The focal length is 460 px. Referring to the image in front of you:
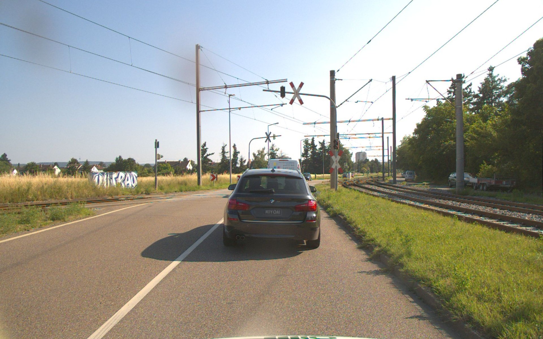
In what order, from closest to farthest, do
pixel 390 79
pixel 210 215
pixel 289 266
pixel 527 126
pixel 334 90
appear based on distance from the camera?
pixel 289 266 < pixel 210 215 < pixel 334 90 < pixel 527 126 < pixel 390 79

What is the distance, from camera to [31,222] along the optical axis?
36.5 ft

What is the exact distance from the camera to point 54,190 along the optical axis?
22.2 m

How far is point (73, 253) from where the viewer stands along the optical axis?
799 cm

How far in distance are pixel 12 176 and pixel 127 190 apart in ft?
22.7

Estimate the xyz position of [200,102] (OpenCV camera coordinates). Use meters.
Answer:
(-5.88, -4.80, 35.59)

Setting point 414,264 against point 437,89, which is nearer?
point 414,264

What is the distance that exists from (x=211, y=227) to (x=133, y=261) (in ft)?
13.6

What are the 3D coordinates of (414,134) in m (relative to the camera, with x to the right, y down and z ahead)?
(19.95, -4.49, 65.81)

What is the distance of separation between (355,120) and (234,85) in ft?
84.9

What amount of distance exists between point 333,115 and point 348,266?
74.9 feet

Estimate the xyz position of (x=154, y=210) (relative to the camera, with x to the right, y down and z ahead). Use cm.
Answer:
(-412, 142, 1545)

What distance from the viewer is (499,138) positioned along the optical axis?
110 feet

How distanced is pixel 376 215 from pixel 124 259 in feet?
21.9

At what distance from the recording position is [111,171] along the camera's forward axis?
1121 inches

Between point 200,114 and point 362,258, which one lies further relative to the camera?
point 200,114

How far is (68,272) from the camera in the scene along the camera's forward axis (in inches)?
254

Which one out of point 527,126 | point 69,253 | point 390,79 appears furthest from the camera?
point 390,79

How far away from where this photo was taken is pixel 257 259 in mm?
7620

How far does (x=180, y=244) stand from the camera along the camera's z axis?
8.90 meters

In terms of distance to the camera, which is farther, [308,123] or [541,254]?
[308,123]

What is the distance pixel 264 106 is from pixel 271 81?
5.92 feet

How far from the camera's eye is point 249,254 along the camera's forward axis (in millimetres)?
8046
